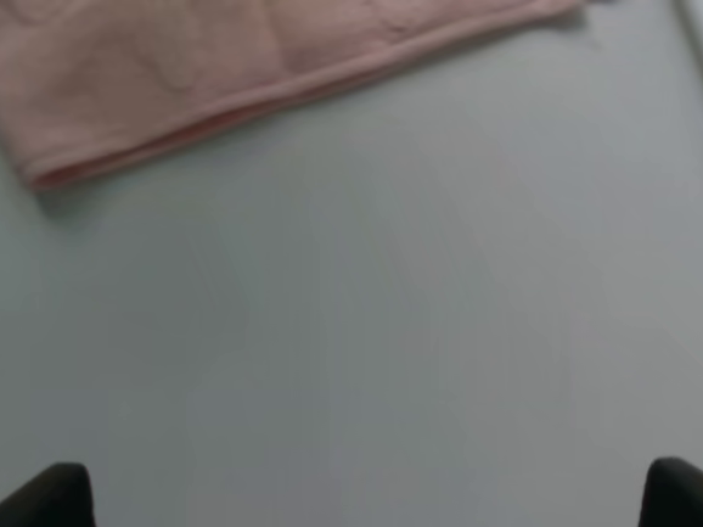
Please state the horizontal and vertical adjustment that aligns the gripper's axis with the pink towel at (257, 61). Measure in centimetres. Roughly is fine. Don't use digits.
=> three centimetres to the left and five centimetres up
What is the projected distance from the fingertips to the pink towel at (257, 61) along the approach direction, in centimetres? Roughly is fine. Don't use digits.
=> nineteen centimetres
